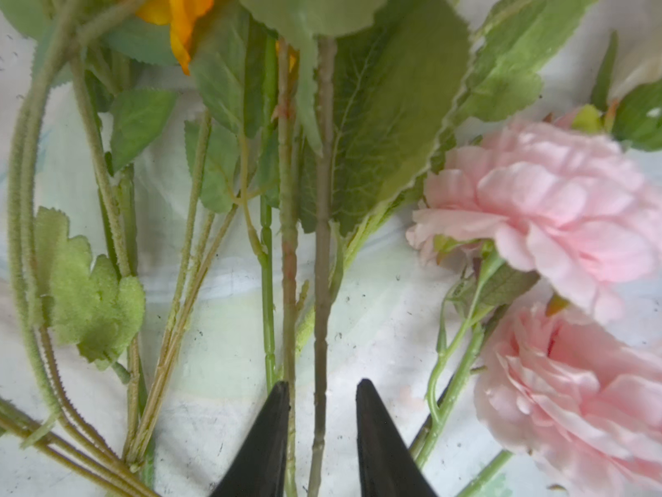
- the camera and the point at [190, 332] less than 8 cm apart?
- no
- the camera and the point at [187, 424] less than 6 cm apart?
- no
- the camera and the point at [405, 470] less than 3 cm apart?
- no
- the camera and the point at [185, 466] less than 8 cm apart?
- no
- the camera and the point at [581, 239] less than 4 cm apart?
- no
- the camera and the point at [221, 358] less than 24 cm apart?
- yes
